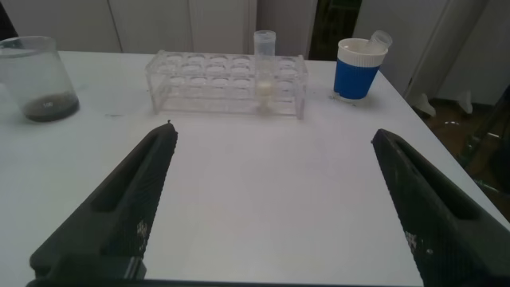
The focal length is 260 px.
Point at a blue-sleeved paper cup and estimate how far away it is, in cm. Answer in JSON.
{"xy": [358, 64], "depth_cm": 40.6}
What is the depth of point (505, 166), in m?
1.24
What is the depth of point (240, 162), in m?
0.33
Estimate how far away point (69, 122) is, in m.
0.39
